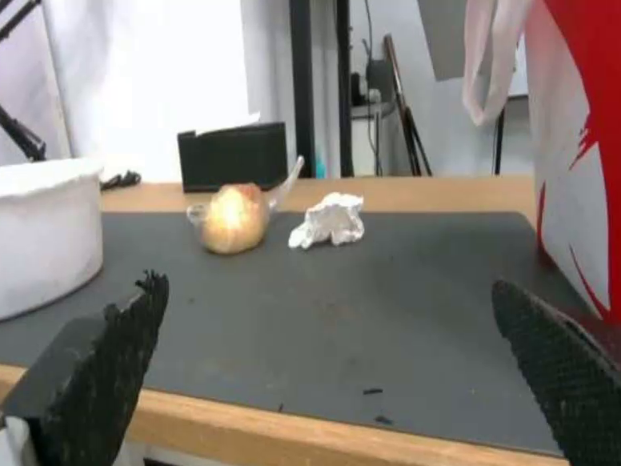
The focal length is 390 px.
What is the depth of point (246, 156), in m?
0.835
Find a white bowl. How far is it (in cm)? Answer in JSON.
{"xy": [9, 241], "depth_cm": 34.9}
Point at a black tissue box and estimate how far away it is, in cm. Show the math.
Position in the image: (241, 154)
Opposite edges: (181, 163), (285, 154)
Size in the image = sqrt((285 - 181)^2 + (163 - 154)^2) = 104 px
Real size: about 23.1 cm
Distance from the camera = focal length * real size / size in the image = 390 * 23.1 / 104 = 86.6 cm
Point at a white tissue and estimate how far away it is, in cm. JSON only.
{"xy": [331, 218], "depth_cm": 47.2}
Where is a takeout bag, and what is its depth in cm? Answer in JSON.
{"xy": [603, 57], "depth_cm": 18.6}
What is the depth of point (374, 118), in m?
1.976
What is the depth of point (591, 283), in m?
0.241
